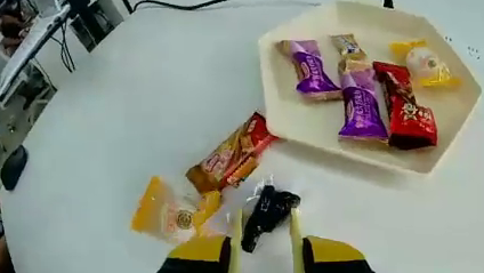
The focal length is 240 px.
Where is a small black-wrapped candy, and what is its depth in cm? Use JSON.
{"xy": [267, 206], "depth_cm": 15.8}
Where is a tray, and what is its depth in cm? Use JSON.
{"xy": [453, 115], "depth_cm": 15.9}
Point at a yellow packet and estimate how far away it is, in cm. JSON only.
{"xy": [164, 210], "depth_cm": 17.0}
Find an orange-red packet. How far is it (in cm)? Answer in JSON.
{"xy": [233, 153], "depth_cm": 19.0}
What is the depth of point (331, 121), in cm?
19.2
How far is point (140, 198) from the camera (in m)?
0.196
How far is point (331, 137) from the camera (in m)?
0.182
